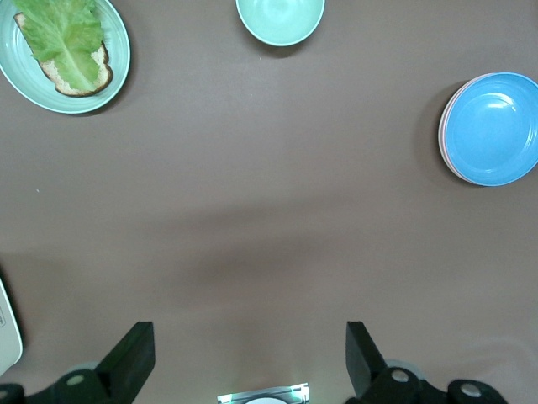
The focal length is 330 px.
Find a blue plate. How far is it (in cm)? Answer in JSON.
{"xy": [492, 122], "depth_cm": 59.6}
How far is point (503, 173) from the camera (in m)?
0.61
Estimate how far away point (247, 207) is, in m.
0.60
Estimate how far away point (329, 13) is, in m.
0.54
